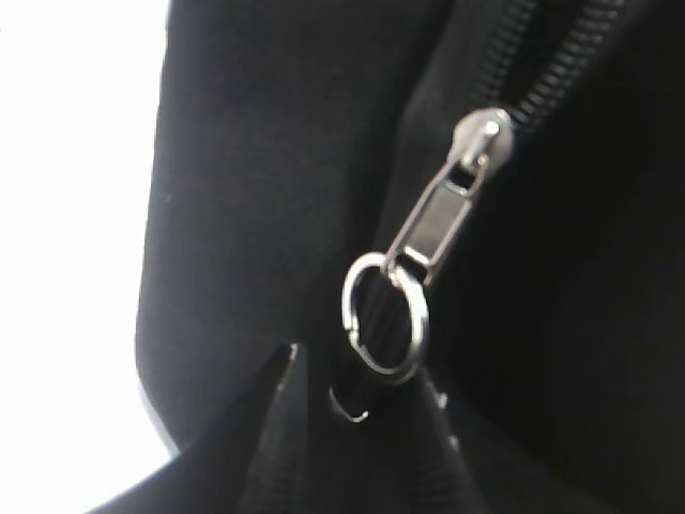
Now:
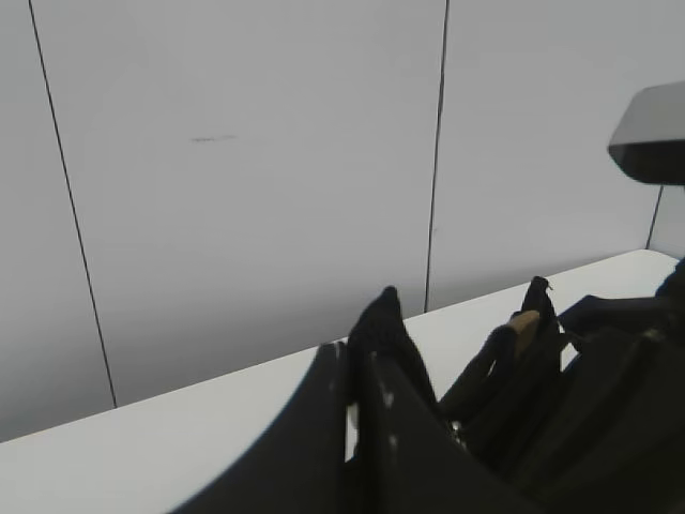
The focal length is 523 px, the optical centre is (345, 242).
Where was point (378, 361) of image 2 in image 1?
on the gripper
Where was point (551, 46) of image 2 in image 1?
out of view
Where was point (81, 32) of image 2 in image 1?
out of view
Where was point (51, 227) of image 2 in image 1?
out of view
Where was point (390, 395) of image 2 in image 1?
on the gripper
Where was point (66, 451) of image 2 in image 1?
out of view
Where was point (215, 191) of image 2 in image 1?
out of view
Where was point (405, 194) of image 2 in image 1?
out of view
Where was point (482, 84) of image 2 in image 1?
out of view
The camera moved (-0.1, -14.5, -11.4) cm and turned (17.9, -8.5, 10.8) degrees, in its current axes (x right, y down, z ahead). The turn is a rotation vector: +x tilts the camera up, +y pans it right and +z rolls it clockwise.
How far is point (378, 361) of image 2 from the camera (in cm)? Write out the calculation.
Match in image 1: it moves with the camera, so can't triangulate
Depth ≈ 10.5 cm
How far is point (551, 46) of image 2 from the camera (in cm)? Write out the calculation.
Match in image 1: out of view, so can't triangulate
Depth ≈ 57.0 cm
